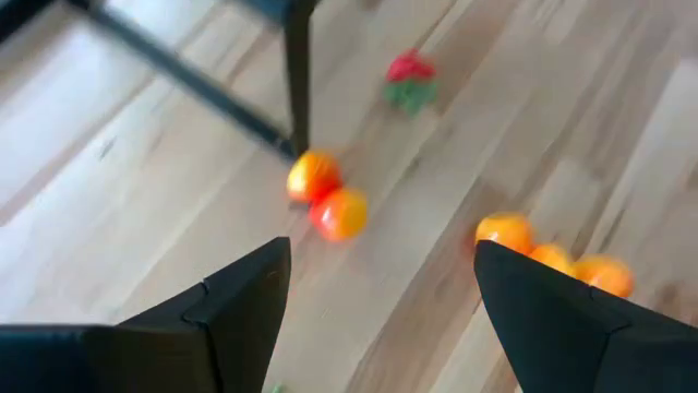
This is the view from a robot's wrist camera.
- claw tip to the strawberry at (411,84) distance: 0.161 metres
